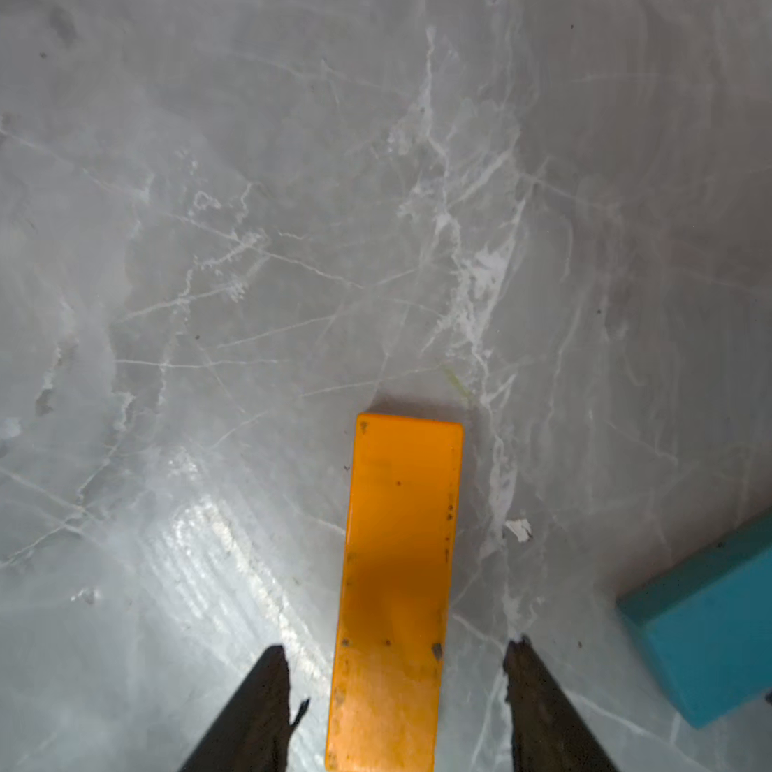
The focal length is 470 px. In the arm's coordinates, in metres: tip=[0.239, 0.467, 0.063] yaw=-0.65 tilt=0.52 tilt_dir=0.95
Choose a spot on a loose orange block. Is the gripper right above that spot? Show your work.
Loose orange block: pixel (397, 596)
Where the gripper would land: (404, 621)
Error right in the picture ≈ -0.002 m
Error up in the picture ≈ 0.006 m
Picture right, in the arm's axes = (cos(yaw), sin(yaw)) = (cos(-0.65), sin(-0.65)) = (0.796, -0.605)
Picture up, in the arm's axes = (-sin(yaw), cos(yaw)) = (0.605, 0.796)
Move = error right · picture right + error up · picture up = -0.002 · (0.796, -0.605) + 0.006 · (0.605, 0.796) = (0.002, 0.006) m
Goal = tip + move = (0.239, 0.467) + (0.002, 0.006) = (0.241, 0.473) m
Distance to move = √(0.002² + 0.006²) = 0.006 m
Lined up (within 0.02 m)? 0.006 < 0.02, so yes
